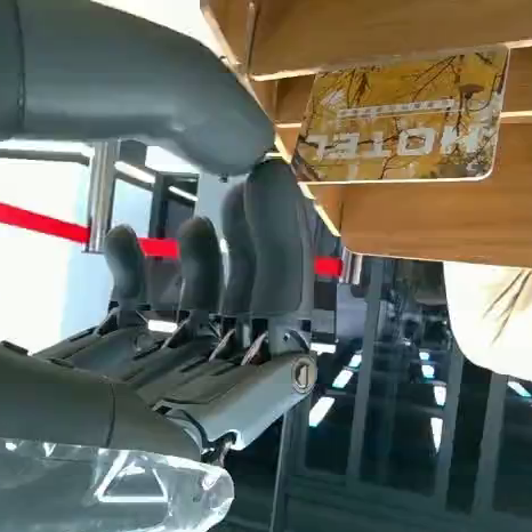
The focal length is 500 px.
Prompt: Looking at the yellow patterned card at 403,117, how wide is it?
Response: 0.05m

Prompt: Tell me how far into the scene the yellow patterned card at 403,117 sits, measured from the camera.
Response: 0.13m

